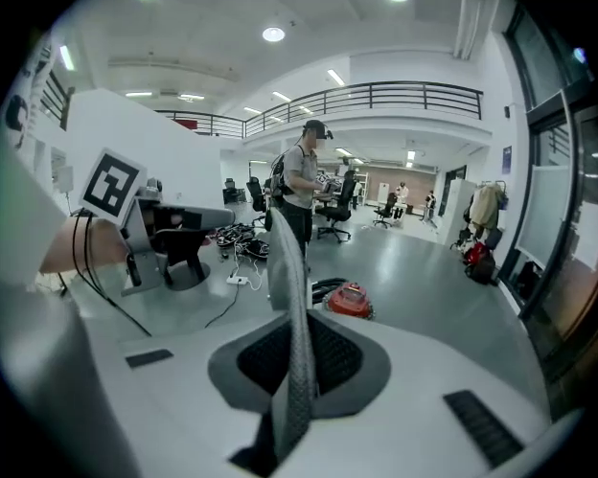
[INFO] distance from camera to the spot at x=383, y=233: 10.2 feet
[INFO] camera-to-spot at x=338, y=134 distance: 11.7 feet
[INFO] the spot at x=284, y=125 camera depth: 13.4 feet
[INFO] the spot at x=195, y=169 camera distance: 10.6 feet
[INFO] the spot at x=389, y=307 depth estimate: 3.8 feet
[INFO] the spot at x=177, y=150 distance from viewpoint: 8.5 feet
[INFO] the spot at x=378, y=242 observed depth: 8.4 feet
[INFO] Euclidean distance the spot at x=378, y=242 to the spot at x=383, y=233: 2.5 feet
